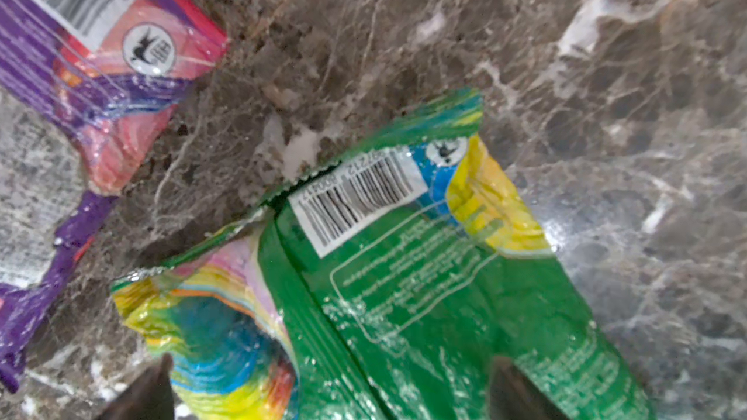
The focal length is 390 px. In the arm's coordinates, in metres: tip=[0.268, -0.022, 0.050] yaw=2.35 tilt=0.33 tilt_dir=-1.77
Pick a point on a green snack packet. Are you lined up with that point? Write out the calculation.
Green snack packet: at (438, 299)
Going straight down, the gripper lands at: (331, 364)
Gap right in the picture ≈ 0.026 m
Gap up in the picture ≈ 0.018 m
Picture right, in the arm's axes = (cos(yaw), sin(yaw)) = (cos(2.35), sin(2.35)) = (-0.703, 0.711)
Picture up, in the arm's axes = (-sin(yaw), cos(yaw)) = (-0.711, -0.703)
Move = gap right * picture right + gap up * picture up = 0.026 * (-0.703, 0.711) + 0.018 * (-0.711, -0.703) = (-0.031, 0.006) m
Target = tip + move = (0.268, -0.022) + (-0.031, 0.006) = (0.237, -0.016) m
Length of the move = sqrt((-0.031)^2 + 0.006^2) = 0.032 m
Lined up (within 0.02 m)? 0.032 >= 0.02, so no
